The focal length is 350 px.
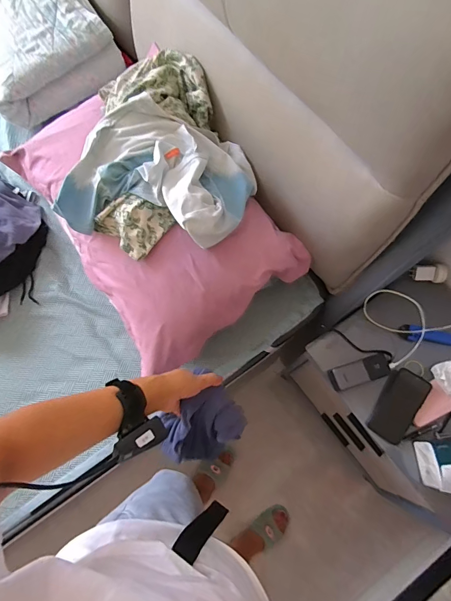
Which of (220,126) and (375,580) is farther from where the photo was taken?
(375,580)

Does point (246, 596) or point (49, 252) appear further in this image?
point (49, 252)

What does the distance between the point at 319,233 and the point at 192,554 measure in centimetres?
66.0

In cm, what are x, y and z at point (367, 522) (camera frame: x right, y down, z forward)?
(56.7, 88.4, 139.9)

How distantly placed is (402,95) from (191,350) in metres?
0.58

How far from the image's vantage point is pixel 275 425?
54.96 inches

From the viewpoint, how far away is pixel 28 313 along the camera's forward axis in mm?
1006

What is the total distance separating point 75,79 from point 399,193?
40.83 inches

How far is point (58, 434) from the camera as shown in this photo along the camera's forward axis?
39.8cm

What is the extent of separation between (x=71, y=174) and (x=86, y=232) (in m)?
0.12

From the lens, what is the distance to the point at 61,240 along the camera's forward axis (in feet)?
3.45

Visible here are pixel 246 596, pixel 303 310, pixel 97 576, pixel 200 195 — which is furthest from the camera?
pixel 303 310

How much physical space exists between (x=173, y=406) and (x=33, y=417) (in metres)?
0.21

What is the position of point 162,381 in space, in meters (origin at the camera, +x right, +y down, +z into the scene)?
(-0.092, 0.117, 0.510)

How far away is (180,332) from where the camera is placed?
746mm

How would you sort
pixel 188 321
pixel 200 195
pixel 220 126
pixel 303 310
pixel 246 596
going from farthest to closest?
pixel 303 310 > pixel 220 126 > pixel 188 321 > pixel 200 195 > pixel 246 596

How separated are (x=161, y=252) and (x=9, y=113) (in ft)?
2.59

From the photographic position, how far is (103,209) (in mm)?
714

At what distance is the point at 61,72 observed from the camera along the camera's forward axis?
3.469 feet

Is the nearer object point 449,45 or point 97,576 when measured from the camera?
point 97,576

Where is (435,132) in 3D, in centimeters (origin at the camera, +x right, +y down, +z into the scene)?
(29.2, -23.4, 48.8)

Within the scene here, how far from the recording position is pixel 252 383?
1917mm

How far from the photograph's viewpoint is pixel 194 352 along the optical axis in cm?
78.9
